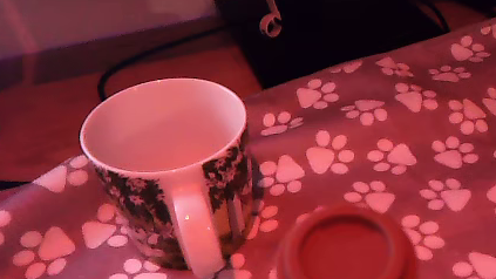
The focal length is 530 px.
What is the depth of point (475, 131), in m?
0.381
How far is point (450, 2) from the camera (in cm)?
53.6
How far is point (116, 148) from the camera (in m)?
0.291
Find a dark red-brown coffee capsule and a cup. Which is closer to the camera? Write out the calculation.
Dark red-brown coffee capsule: pixel (347, 263), depth ≈ 11.1 cm
Cup: pixel (164, 143), depth ≈ 31.5 cm
Comparison: 11.1 < 31.5
Closer to the camera: dark red-brown coffee capsule
